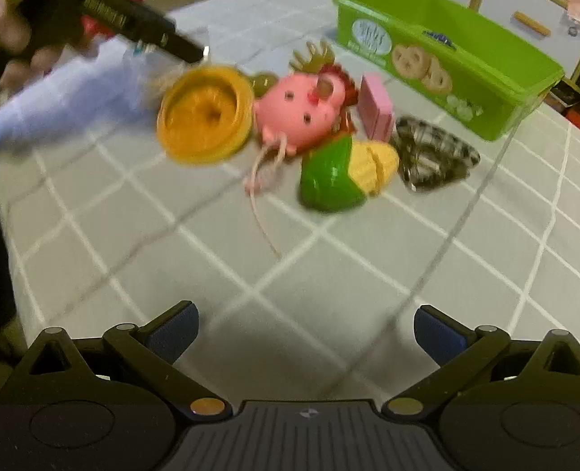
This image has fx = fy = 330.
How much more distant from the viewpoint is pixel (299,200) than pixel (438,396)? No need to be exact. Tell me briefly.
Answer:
by 171 mm
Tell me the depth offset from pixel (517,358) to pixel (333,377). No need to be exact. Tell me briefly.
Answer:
It's 94 mm farther away.
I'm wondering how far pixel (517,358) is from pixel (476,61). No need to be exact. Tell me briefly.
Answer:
About 465 mm apart.
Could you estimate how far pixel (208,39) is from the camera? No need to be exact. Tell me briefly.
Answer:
Maybe 381 mm.
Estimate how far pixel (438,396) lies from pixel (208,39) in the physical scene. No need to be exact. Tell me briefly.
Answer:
About 458 mm.
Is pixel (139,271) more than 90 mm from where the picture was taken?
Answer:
Yes.
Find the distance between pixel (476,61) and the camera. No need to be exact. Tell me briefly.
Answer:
It's about 378 mm away.
